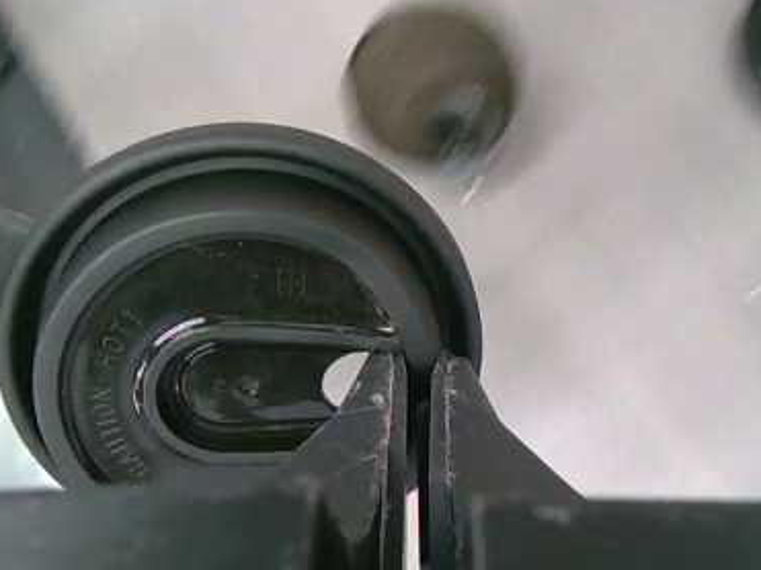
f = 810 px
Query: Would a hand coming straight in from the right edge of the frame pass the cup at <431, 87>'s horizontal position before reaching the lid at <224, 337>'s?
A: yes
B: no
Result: A
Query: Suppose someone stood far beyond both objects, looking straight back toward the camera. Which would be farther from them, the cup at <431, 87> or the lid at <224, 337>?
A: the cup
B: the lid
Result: B
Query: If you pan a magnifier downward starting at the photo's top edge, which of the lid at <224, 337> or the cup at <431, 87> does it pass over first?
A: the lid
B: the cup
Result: B
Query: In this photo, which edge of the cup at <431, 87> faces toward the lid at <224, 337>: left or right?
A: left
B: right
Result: A
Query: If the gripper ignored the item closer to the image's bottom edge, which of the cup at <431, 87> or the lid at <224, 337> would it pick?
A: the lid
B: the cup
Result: B
